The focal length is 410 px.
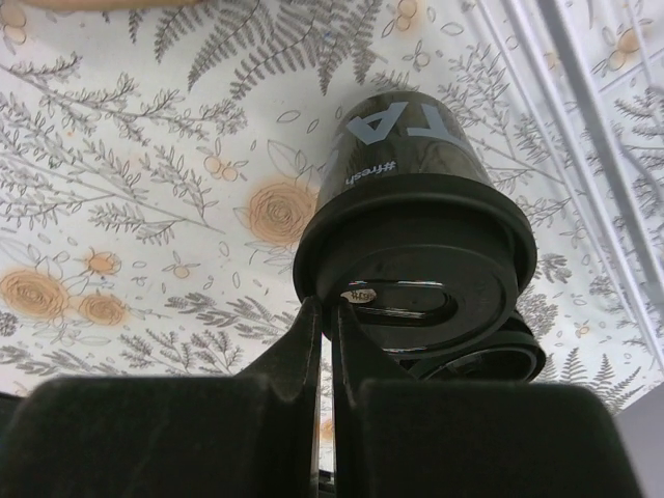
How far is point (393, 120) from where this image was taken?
0.16 metres

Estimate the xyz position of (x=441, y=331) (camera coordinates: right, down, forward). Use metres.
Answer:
(0.041, 0.030, 0.155)

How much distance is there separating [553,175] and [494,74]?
7.5 cm

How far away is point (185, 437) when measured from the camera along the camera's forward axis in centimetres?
3.1

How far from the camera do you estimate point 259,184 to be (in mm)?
232

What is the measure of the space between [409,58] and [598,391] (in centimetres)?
33.7

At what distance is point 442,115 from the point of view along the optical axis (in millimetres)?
170

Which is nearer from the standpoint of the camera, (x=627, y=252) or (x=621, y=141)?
(x=621, y=141)

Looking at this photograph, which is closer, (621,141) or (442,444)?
(442,444)

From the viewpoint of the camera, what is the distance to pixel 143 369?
306 millimetres

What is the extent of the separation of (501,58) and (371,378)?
192 millimetres

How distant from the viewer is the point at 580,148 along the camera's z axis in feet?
0.77

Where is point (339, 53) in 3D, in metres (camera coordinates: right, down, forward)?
(0.004, -0.098, 0.198)

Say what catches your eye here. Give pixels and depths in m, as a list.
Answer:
- small black lidded paper cup [409, 208]: 0.123 m

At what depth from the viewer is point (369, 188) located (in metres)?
0.12

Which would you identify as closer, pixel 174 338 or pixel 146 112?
pixel 146 112

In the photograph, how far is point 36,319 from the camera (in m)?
0.27

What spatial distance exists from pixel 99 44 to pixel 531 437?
230 mm
